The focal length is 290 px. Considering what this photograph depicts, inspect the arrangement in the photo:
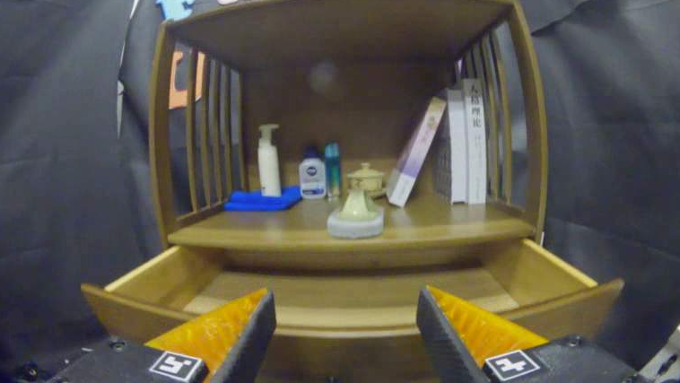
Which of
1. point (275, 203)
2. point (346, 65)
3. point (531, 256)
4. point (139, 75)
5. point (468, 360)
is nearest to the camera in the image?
point (468, 360)

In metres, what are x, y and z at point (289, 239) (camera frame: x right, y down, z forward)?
(-0.066, 0.071, 0.369)

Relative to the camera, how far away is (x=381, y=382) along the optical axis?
183 mm

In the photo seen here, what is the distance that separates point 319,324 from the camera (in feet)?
1.098

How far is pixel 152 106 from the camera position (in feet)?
1.071

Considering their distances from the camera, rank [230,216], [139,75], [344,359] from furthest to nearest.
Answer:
[139,75]
[230,216]
[344,359]

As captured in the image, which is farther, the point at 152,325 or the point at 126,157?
the point at 126,157

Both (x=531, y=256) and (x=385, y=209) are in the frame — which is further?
(x=385, y=209)

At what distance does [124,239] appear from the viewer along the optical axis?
952mm

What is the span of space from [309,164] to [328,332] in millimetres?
504

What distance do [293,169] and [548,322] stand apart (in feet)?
2.078

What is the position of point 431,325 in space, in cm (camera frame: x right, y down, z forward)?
(4.2, 7.2, 11.6)

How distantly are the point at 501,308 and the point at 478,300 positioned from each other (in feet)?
0.127

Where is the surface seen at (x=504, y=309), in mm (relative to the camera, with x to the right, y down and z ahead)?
(218, 184, 309)

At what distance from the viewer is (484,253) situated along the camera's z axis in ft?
1.461

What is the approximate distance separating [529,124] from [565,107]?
640 mm

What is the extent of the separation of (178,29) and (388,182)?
570 millimetres

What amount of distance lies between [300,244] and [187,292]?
0.210m

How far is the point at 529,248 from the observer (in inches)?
12.02

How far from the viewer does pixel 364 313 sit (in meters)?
0.355

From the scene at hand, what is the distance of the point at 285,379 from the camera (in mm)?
191

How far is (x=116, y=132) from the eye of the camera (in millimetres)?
918

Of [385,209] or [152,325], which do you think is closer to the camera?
[152,325]
